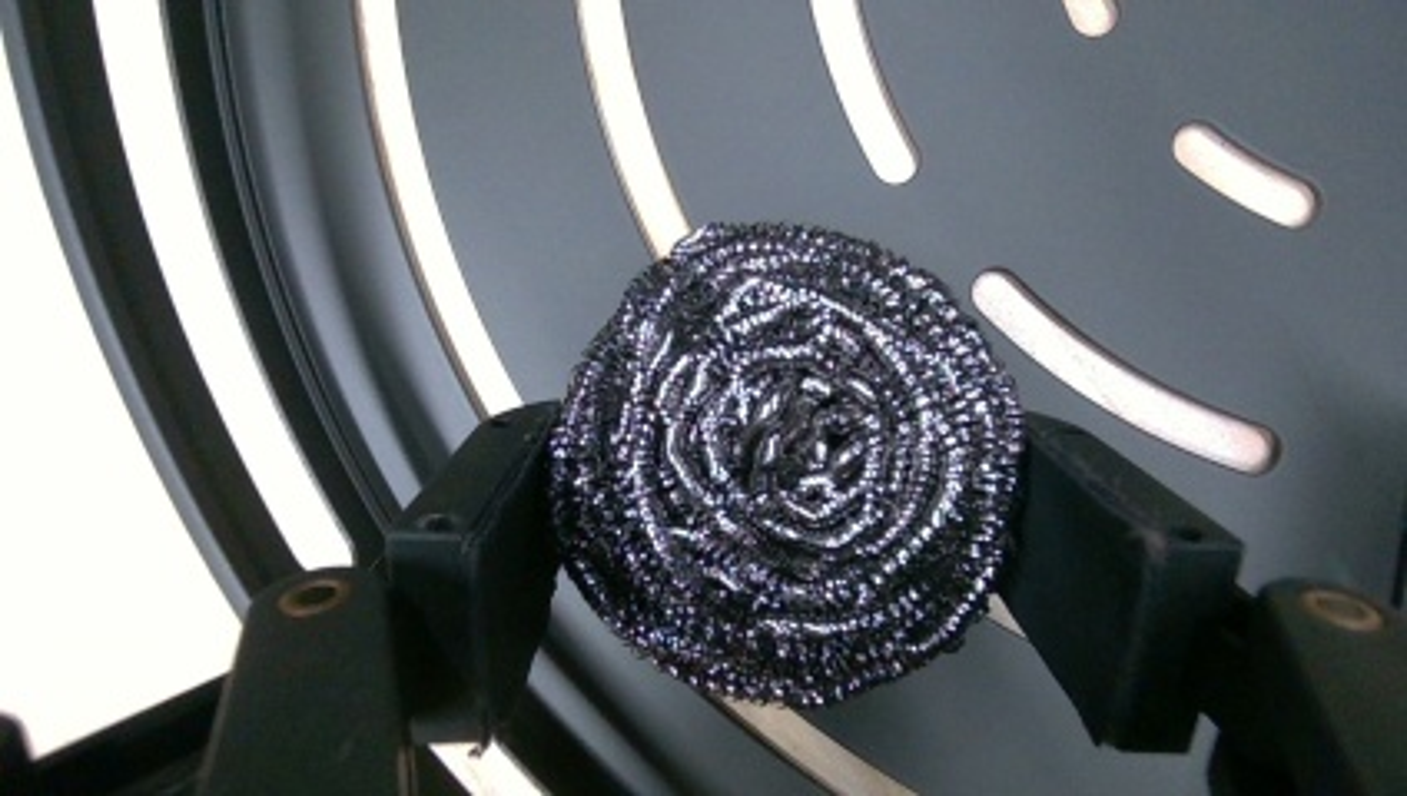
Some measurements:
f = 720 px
(1) Tell me how wide the round steel-wool scourer is. In cm, please. No need to be exact. Answer in a sentence.
Solution: The true width of the round steel-wool scourer is 5 centimeters.
(2) Range to the round steel-wool scourer? In cm, please. No need to be exact. Answer in a sentence.
Solution: From where the picture was taken, the round steel-wool scourer is about 7 centimeters away.
